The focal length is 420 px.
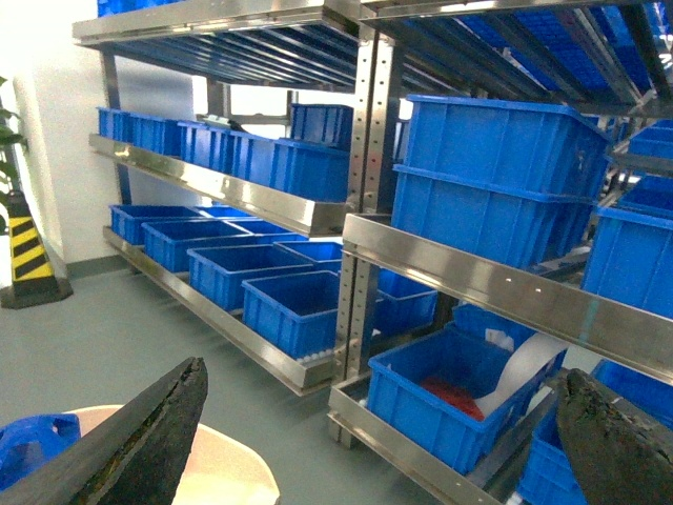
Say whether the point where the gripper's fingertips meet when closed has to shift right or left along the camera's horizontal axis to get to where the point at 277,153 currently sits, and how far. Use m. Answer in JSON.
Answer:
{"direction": "left", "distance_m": 0.216}

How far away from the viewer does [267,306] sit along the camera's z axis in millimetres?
1561

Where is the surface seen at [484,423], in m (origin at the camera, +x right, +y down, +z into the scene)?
(0.339, 0.395, 1.016)

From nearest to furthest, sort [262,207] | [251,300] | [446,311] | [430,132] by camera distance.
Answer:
[430,132] < [262,207] < [251,300] < [446,311]

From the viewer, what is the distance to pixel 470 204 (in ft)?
2.994

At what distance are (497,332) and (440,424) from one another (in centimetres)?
58.1

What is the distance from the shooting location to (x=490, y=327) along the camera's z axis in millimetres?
1565

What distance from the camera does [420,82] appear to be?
142.7cm

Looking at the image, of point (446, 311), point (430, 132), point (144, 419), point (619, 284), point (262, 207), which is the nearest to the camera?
point (144, 419)

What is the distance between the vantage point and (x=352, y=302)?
136.1 centimetres

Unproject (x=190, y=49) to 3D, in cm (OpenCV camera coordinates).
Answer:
(-70.5, -97.0, 191.8)

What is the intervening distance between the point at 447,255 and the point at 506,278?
137 millimetres

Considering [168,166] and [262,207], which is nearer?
[262,207]

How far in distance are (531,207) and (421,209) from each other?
0.250 meters

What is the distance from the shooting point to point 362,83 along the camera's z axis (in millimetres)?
1136

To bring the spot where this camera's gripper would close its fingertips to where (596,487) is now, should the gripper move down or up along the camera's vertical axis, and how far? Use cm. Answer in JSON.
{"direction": "down", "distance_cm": 2.8}

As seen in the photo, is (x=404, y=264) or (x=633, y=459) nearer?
(x=633, y=459)

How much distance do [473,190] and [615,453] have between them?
2.868 ft

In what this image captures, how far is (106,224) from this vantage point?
2835mm

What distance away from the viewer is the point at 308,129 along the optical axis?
1.970 m

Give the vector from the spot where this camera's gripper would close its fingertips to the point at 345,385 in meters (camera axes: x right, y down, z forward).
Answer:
(-0.006, 0.379, 1.255)

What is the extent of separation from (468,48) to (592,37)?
29.6 cm

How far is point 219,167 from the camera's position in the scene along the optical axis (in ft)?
5.153

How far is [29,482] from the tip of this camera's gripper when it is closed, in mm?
69

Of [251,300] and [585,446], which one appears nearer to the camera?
[585,446]

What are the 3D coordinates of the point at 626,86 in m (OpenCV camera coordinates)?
(0.823, -0.510, 1.220)

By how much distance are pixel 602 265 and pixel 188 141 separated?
61.56 inches
